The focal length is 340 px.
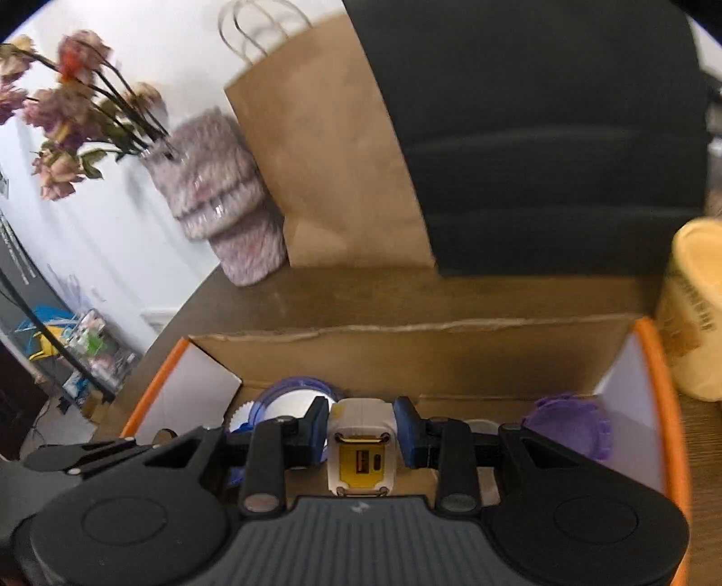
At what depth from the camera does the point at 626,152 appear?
0.155 meters

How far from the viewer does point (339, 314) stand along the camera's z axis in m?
0.330

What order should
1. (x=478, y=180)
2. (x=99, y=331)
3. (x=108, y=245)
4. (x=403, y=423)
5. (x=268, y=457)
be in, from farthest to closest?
(x=99, y=331) > (x=108, y=245) > (x=478, y=180) > (x=403, y=423) > (x=268, y=457)

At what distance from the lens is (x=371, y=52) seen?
0.183 meters

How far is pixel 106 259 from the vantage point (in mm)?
874

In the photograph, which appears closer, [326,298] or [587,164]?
[587,164]

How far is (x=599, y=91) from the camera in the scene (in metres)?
0.135

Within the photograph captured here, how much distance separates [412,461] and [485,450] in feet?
0.073

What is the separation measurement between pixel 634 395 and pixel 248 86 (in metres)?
0.431

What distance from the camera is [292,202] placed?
1.252ft

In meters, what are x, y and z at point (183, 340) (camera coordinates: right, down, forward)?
(-0.156, 0.013, 0.265)

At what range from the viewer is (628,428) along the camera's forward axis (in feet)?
0.390

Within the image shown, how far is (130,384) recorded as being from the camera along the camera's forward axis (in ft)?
1.338

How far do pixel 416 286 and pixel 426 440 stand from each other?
0.234m

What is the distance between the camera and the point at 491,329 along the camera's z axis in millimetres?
162

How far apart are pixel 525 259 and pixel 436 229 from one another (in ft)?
0.273

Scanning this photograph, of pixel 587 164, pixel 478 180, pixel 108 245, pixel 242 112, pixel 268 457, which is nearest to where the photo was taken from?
pixel 268 457

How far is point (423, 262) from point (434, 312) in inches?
2.70

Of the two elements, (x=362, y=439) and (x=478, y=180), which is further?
(x=478, y=180)

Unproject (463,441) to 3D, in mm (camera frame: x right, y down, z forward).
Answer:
(27, 31, 83)

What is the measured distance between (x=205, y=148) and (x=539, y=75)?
13.83 inches

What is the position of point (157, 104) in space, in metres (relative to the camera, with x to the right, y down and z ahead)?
(-0.320, -0.346, 0.365)

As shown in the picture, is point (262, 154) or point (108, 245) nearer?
point (262, 154)
